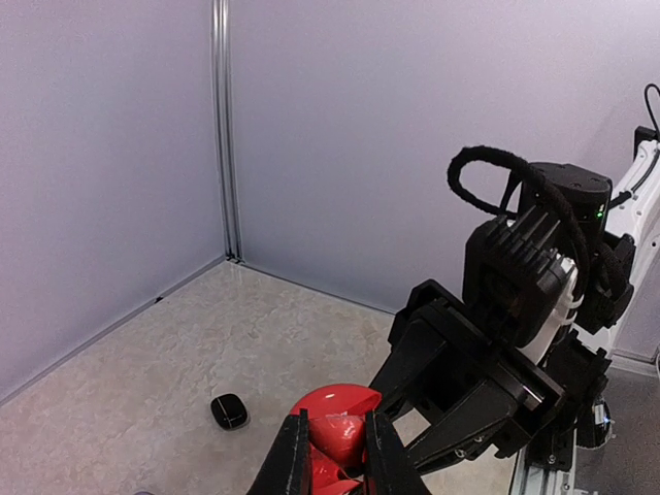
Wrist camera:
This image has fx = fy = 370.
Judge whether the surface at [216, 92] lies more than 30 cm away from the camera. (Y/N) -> Y
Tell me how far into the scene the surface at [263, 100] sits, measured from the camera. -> Around 72.9 cm
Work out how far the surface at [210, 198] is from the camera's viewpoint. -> Around 83.2 cm
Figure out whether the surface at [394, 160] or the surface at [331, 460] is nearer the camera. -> The surface at [331, 460]
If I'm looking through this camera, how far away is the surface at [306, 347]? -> Around 59.9 cm
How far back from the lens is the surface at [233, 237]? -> Around 91.4 cm
